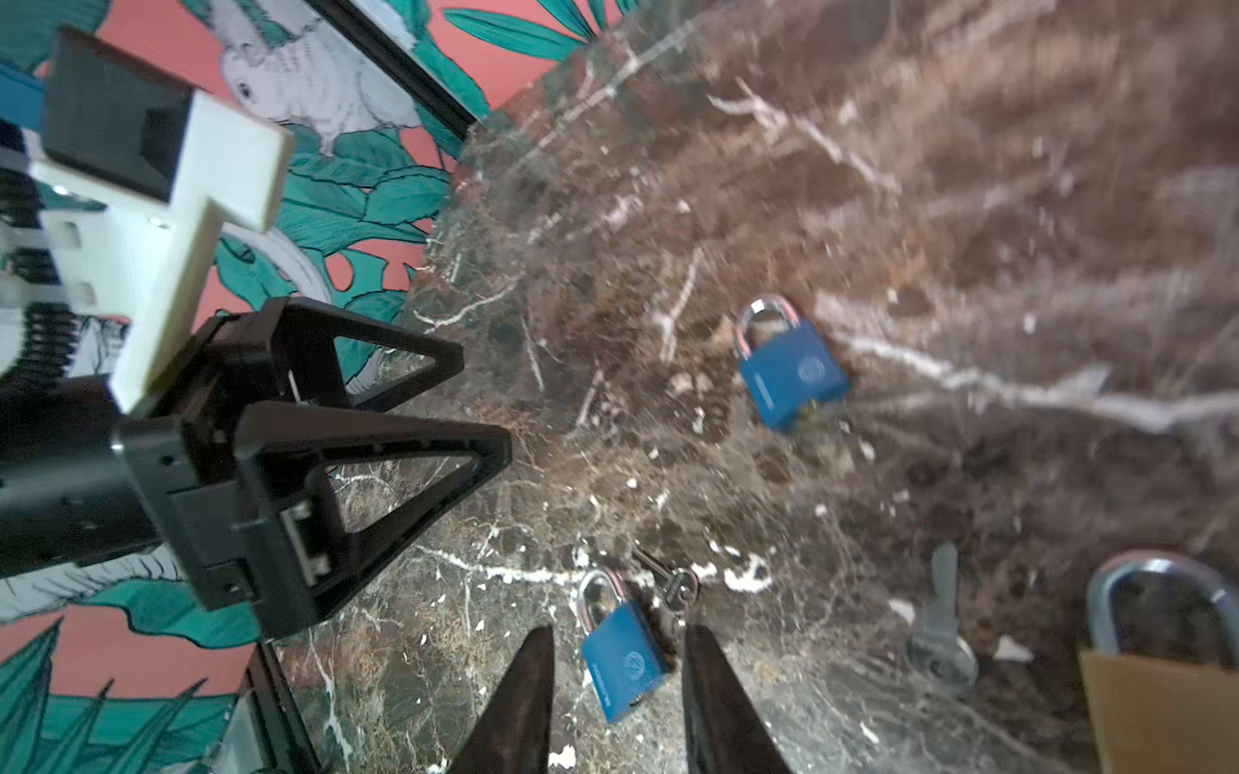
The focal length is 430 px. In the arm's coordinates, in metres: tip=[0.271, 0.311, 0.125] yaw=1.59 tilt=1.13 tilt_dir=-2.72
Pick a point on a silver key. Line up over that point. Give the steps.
Silver key: at (939, 654)
Where the gripper would land: (792, 654)
Gap right in the image ≈ 0.049 m
Gap up in the image ≈ 0.000 m
Image right, in the arm's axes = (cos(yaw), sin(yaw)) = (cos(1.59), sin(1.59)) = (-0.019, 1.000)
Image up, in the arm's axes = (-sin(yaw), cos(yaw)) = (-1.000, -0.019)
Move = gap right × image right + gap up × image up = 0.049 × (-0.019, 1.000) + 0.000 × (-1.000, -0.019) = (-0.001, 0.049) m
Goal = tip + move = (0.271, 0.311) + (-0.001, 0.049) = (0.270, 0.360) m
Distance to move = √((-0.001)² + 0.049²) = 0.049 m
Lined up before the move (within 0.02 m)? 0.049 ≥ 0.02, so no
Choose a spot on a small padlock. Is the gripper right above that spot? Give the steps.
Small padlock: at (626, 662)
Where the gripper would land: (792, 654)
Gap right in the image ≈ -0.071 m
Gap up in the image ≈ -0.002 m
Image right, in the arm's axes = (cos(yaw), sin(yaw)) = (cos(1.59), sin(1.59)) = (-0.019, 1.000)
Image up, in the arm's axes = (-sin(yaw), cos(yaw)) = (-1.000, -0.019)
Move = gap right × image right + gap up × image up = -0.071 × (-0.019, 1.000) + (-0.002) × (-1.000, -0.019) = (0.003, -0.071) m
Goal = tip + move = (0.271, 0.311) + (0.003, -0.071) = (0.274, 0.240) m
Distance to move = √(0.003² + (-0.071)²) = 0.071 m
Lined up (within 0.02 m)? 0.071 ≥ 0.02, so no
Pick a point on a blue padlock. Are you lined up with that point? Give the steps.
Blue padlock: at (789, 372)
Where the gripper would land: (792, 654)
Gap right in the image ≈ 0.027 m
Gap up in the image ≈ 0.103 m
Image right, in the arm's axes = (cos(yaw), sin(yaw)) = (cos(1.59), sin(1.59)) = (-0.019, 1.000)
Image up, in the arm's axes = (-sin(yaw), cos(yaw)) = (-1.000, -0.019)
Move = gap right × image right + gap up × image up = 0.027 × (-0.019, 1.000) + 0.103 × (-1.000, -0.019) = (-0.104, 0.025) m
Goal = tip + move = (0.271, 0.311) + (-0.104, 0.025) = (0.167, 0.336) m
Distance to move = √((-0.104)² + 0.025²) = 0.107 m
Lined up (within 0.02 m)? 0.107 ≥ 0.02, so no
